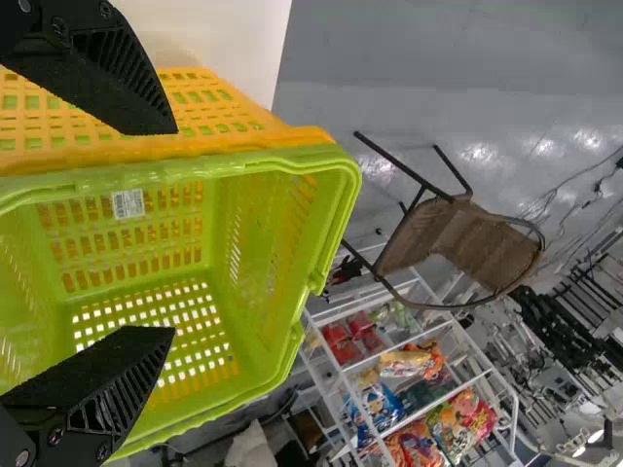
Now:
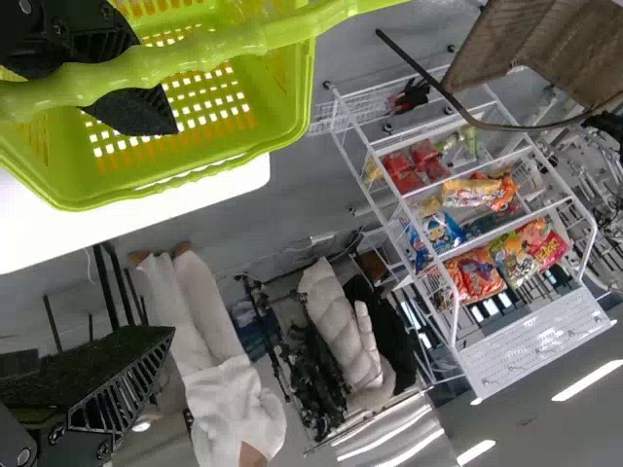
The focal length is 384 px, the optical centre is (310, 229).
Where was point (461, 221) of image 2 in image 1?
[397, 388]
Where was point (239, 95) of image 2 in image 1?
[226, 346]
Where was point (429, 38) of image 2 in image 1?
[360, 223]
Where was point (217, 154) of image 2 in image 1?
[205, 405]
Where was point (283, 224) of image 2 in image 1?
hidden
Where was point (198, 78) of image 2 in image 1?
[190, 329]
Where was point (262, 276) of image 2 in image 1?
[185, 447]
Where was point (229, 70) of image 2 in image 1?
[217, 321]
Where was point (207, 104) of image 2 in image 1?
[197, 355]
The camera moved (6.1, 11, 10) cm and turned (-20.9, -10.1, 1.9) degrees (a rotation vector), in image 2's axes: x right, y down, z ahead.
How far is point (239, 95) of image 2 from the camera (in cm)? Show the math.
Match in image 1: (226, 346)
Lens distortion: small
With the camera's turn undone = (226, 346) rotated by (20.9, 10.1, -1.9) degrees = (299, 203)
Shift in y = 203 - 95 = 108 px
Pixels from centre = 203 - 229 = -26 px
Depth = (focal length * move down - pixels from centre * move ahead) / shift = (384 * 11 - (-26) * 10) / 108 = (4224 - (-260)) / 108 = 4484 / 108 = 41.5 cm
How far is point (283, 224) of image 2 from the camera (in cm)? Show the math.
Match in image 1: hidden, so can't triangulate
Depth by eye: about 288.9 cm
